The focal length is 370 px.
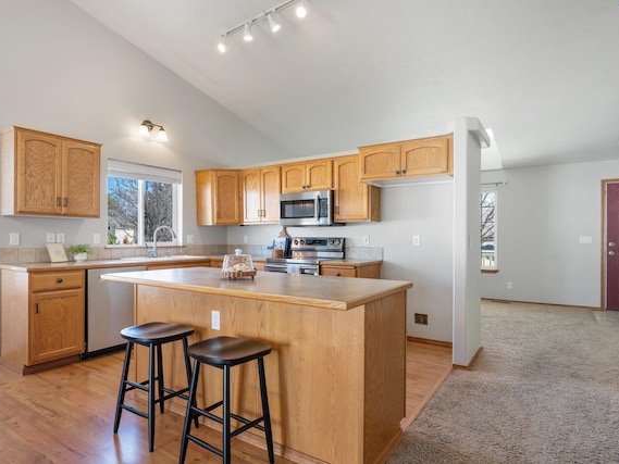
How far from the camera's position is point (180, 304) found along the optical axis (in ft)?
8.04

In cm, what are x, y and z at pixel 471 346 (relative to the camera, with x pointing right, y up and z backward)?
(149, -105, -351)

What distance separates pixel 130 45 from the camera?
14.3 feet

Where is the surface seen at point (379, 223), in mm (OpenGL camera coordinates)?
(803, 101, -4365)

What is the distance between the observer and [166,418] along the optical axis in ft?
7.79

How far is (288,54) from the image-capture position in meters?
4.12

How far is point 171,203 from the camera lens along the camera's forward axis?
5.09 m

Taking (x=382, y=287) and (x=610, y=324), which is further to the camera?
(x=610, y=324)

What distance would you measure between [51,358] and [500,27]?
477 cm

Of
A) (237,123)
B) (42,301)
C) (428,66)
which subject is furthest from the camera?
(237,123)

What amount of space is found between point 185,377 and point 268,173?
10.1 feet

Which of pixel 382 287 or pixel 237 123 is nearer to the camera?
pixel 382 287

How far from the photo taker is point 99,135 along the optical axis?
4106 mm

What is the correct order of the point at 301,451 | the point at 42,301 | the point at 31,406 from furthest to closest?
the point at 42,301, the point at 31,406, the point at 301,451

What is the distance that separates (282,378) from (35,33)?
406 cm

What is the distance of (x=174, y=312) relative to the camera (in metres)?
2.49

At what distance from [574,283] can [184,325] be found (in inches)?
248

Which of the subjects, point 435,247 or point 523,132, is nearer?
point 435,247

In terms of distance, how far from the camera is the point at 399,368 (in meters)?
2.14

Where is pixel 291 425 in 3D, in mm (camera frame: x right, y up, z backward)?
(-99, -1016, -1957)

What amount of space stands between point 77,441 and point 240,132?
15.7 ft

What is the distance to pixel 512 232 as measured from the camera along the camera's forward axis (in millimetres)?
6565

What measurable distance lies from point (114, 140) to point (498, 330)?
204 inches
